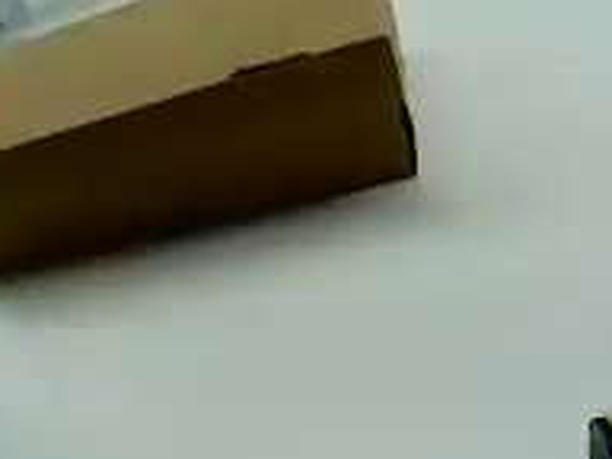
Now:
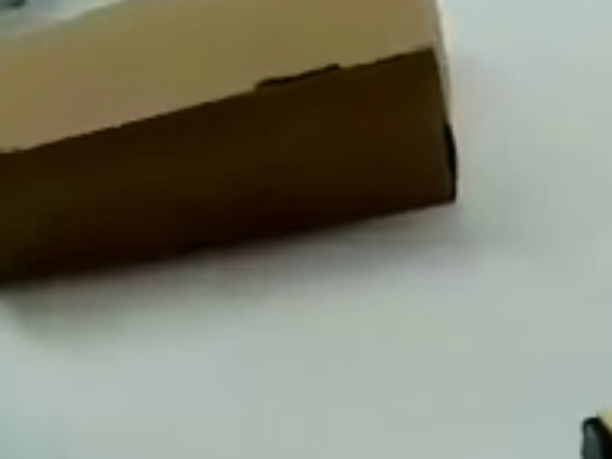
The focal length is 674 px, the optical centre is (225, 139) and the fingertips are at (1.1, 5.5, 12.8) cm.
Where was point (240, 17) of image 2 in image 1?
[211, 18]
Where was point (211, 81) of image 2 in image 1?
[188, 75]
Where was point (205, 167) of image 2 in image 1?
[185, 154]
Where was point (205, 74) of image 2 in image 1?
[181, 71]
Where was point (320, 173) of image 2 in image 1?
[289, 157]
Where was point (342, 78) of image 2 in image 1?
[308, 65]
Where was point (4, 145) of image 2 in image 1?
out of view
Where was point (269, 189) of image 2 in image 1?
[243, 174]
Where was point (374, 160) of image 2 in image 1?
[336, 142]
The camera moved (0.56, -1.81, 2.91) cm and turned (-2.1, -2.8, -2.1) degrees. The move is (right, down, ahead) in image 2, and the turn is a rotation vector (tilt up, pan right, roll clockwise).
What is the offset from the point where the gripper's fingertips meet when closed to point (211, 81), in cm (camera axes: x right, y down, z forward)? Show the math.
In image 1: (188, 75)
Lens distortion: small
Without the rotation = (188, 75) rotated by (2.1, 2.8, 2.1) degrees = (224, 49)
Disparity in y = 49 - 81 = -32 px
Pixels from centre = 49 - 139 = -90 px
Depth = (focal length * move down - pixels from centre * move ahead) / disparity = (674 * (-1.81) - (-90) * 2.91) / (-32) = (-1219.94 - (-261.9)) / (-32) = -958.04 / (-32) = 29.9 cm
Right of the camera = (x - centre x) * depth / focal length = (211 - 225) * 29.9 / 674 = -0.6 cm
Down from the camera = (y - centre y) * depth / focal length = (81 - 139) * 29.9 / 674 = -2.6 cm
Offset = (right, down, depth) - fingertips = (-0.6, -2.6, 29.9) - (1.1, 5.5, 12.8) = (-1.7, -8.1, 17.1) cm
Is that point where the fingertips would close? no
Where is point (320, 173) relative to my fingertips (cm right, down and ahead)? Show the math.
In image 1: (289, 157)
Lens distortion: small
Without the rotation = (289, 157) rotated by (2.1, 2.8, 2.1) degrees = (322, 135)
Disparity in y = 135 - 173 = -38 px
Pixels from centre = 135 - 139 = -4 px
Depth = (focal length * move down - pixels from centre * move ahead) / disparity = (674 * (-1.81) - (-4) * 2.91) / (-38) = (-1219.94 - (-11.64)) / (-38) = -1208.3 / (-38) = 31.8 cm
Right of the camera = (x - centre x) * depth / focal length = (320 - 225) * 31.8 / 674 = 4.5 cm
Down from the camera = (y - centre y) * depth / focal length = (173 - 139) * 31.8 / 674 = 1.6 cm
Offset = (right, down, depth) - fingertips = (4.5, 1.6, 31.8) - (1.1, 5.5, 12.8) = (3.4, -3.9, 19.0) cm
Is that point where the fingertips would close? no
